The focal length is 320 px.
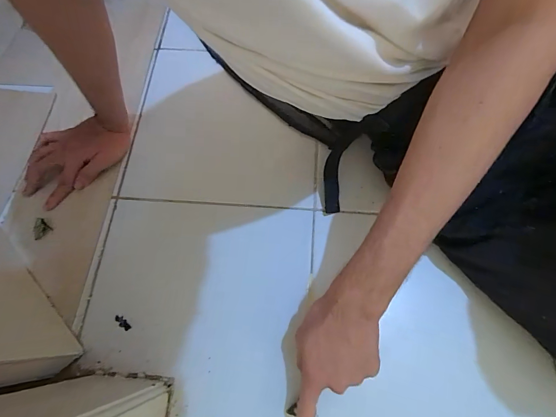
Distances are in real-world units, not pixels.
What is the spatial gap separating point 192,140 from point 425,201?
0.46 metres

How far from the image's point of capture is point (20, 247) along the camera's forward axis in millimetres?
447

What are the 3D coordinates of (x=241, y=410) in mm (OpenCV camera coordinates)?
(-43, 236, 377)

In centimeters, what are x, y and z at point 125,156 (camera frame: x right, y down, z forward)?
(-24.1, -8.2, 50.9)

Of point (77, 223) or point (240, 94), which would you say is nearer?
point (77, 223)

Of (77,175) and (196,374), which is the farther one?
(77,175)

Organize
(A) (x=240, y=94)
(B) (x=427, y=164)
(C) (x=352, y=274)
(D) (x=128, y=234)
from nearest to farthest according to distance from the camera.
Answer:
(B) (x=427, y=164) → (C) (x=352, y=274) → (D) (x=128, y=234) → (A) (x=240, y=94)

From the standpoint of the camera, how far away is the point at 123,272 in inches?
17.56

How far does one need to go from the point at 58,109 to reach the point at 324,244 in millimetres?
487

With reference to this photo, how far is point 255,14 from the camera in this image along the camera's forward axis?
19.8 centimetres

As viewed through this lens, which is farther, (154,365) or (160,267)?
(160,267)

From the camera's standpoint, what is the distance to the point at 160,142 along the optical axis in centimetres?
55.7

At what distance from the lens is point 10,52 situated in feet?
1.97

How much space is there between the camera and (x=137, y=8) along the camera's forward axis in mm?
606

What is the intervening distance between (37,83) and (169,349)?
552 millimetres

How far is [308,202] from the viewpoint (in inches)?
18.86

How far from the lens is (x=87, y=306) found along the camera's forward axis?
0.43 metres

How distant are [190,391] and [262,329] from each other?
0.362 feet

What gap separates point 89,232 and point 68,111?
21.8 cm

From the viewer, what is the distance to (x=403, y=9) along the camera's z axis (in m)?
0.21

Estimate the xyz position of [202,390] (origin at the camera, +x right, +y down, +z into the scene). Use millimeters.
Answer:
(-91, 218, 388)

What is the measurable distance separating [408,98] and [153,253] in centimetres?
37.9

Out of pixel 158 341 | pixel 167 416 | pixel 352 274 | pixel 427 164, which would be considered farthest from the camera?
pixel 158 341
